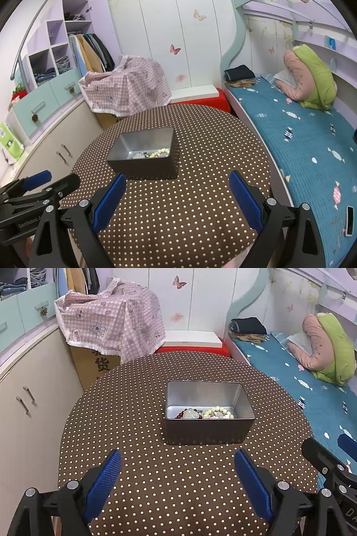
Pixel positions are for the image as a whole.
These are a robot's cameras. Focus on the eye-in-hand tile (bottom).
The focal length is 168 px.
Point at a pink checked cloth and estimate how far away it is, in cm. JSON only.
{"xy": [111, 320], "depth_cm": 75.8}
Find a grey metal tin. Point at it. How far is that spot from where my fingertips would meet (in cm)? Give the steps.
Where the fingertips would meet: at (179, 450), depth ≈ 13.1 cm
Grey metal tin: at (208, 431), depth ≈ 26.3 cm
Forward = object depth - fingertip depth = 26.3 - 13.1 = 13.2 cm
Right of the fingertips ≈ 4.7 cm
Down from the fingertips ≈ 0.4 cm
Straight-line distance = √(forward² + right² + down²) = √(13.2² + 4.7² + 0.4²) = 14.0 cm
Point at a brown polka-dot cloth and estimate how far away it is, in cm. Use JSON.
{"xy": [152, 496], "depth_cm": 22.1}
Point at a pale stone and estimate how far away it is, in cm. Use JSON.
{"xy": [189, 414], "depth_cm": 31.8}
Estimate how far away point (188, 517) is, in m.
0.200
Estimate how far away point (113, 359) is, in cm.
97.5
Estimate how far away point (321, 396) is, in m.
0.886
